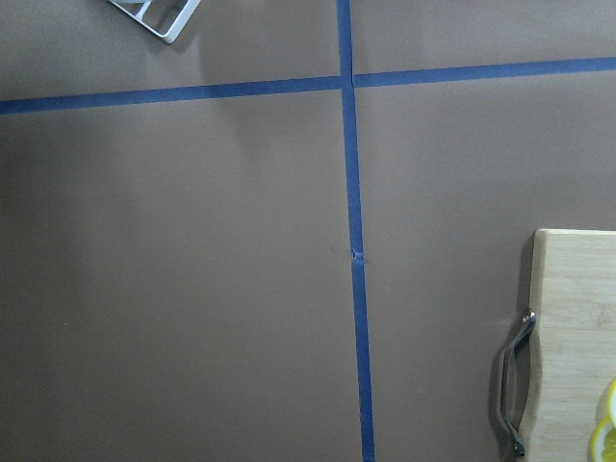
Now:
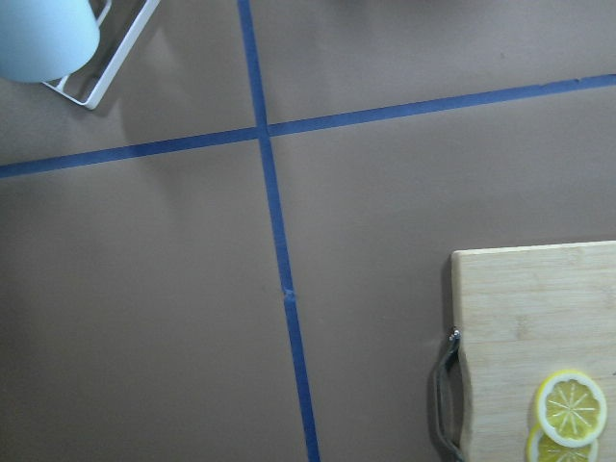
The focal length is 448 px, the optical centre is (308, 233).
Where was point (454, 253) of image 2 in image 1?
[540, 231]
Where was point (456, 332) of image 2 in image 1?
[532, 314]
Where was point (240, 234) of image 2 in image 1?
[312, 189]
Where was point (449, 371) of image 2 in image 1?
[516, 353]
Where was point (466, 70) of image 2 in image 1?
[576, 32]
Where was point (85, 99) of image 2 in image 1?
[164, 31]
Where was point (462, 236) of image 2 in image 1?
[550, 213]
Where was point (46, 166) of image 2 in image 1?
[119, 99]
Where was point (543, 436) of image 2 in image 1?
[611, 431]
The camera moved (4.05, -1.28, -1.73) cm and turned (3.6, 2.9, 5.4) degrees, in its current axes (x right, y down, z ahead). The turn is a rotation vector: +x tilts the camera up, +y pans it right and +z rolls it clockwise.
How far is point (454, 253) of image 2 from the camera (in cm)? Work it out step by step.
Same point in image 1: (540, 231)
Lens distortion: small
Without the rotation = (540, 231) rotated by (-3.6, -2.9, -5.4) degrees = (512, 239)
Shift in x = 512 - 454 = 58 px
Pixels from centre = 512 - 308 = 204 px
Depth = (focal length · move right - pixels from centre · move ahead) / shift = (448 · 4.05 - 204 · (-1.73)) / 58 = (1814.4 - (-352.92)) / 58 = 2167.32 / 58 = 37.4 cm
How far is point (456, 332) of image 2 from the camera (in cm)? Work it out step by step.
Same point in image 1: (532, 314)
Lens distortion: small
Without the rotation = (532, 314) rotated by (-3.6, -2.9, -5.4) degrees = (515, 321)
Shift in x = 515 - 456 = 59 px
Pixels from centre = 515 - 308 = 207 px
Depth = (focal length · move right - pixels from centre · move ahead) / shift = (448 · 4.05 - 207 · (-1.73)) / 59 = (1814.4 - (-358.11)) / 59 = 2172.51 / 59 = 36.8 cm
